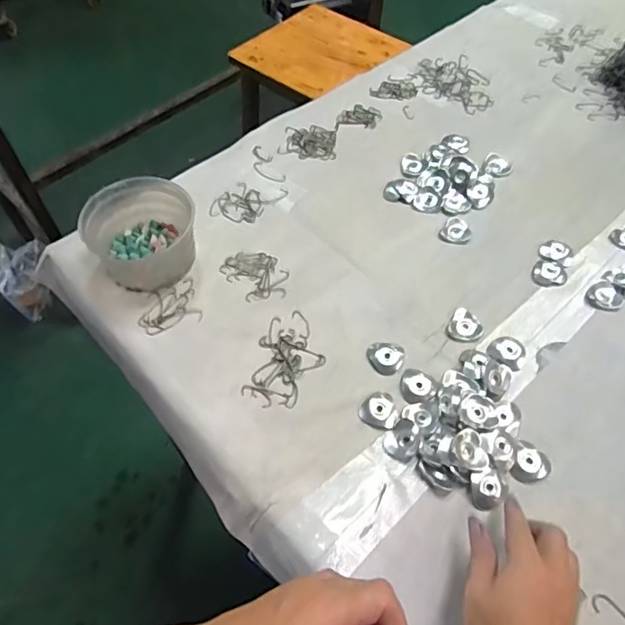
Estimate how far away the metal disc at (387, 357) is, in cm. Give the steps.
Edge pixels: (366, 357), (404, 357)
Physical size ≈ 3.9 cm
Apparent size = 404 − 366 = 38 px
Focal length ≈ 510 px
Depth = focal length × physical size ÷ apparent size = 510 × 3.9 ÷ 38 = 52.3 cm
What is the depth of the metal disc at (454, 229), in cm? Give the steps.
Edge pixels: (438, 233), (471, 233)
Physical size ≈ 3.9 cm
Apparent size = 471 − 438 = 33 px
Depth = focal length × physical size ÷ apparent size = 510 × 3.9 ÷ 33 = 60.3 cm
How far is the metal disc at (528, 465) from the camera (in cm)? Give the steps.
Edge pixels: (510, 469), (551, 469)
Physical size ≈ 3.6 cm
Apparent size = 551 − 510 = 41 px
Depth = focal length × physical size ÷ apparent size = 510 × 3.6 ÷ 41 = 44.8 cm
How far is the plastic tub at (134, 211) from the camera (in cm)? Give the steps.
Edge pixels: (78, 234), (194, 234)
Physical size ≈ 12.5 cm
Apparent size = 194 − 78 = 116 px
Depth = focal length × physical size ÷ apparent size = 510 × 12.5 ÷ 116 = 55.0 cm
